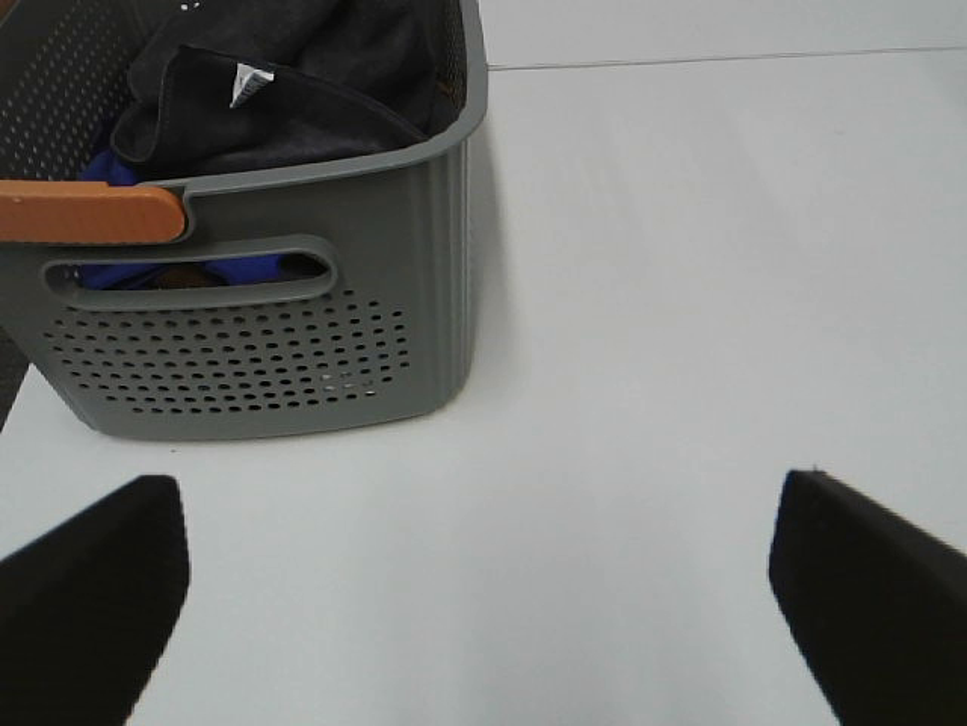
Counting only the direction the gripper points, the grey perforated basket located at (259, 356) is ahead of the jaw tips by 0.23 meters.
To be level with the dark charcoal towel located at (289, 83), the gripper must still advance 0.39 meters.
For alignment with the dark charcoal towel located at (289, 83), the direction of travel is left.
